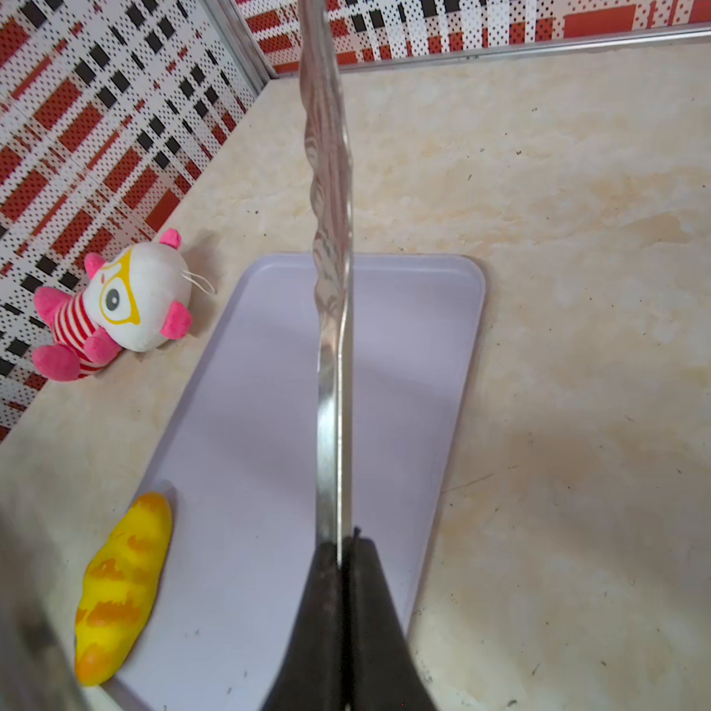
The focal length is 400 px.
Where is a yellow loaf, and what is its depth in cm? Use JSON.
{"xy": [122, 573], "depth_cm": 30.1}
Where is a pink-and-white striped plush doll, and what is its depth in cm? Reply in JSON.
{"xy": [130, 312], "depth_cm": 41.1}
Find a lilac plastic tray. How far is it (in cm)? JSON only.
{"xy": [233, 460], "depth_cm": 35.0}
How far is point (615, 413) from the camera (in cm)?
25.0
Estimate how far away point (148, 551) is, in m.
0.314
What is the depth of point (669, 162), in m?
0.310
